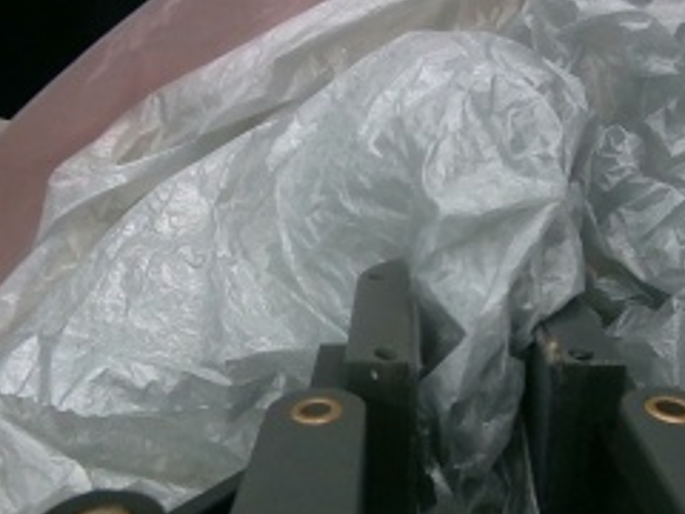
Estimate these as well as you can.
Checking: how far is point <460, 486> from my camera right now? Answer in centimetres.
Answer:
8.8
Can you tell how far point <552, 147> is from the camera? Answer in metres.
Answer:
0.105
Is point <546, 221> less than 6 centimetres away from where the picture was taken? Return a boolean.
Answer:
False
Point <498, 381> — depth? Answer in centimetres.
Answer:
8.7
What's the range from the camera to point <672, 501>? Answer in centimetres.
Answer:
5.8
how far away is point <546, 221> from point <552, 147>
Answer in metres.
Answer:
0.021
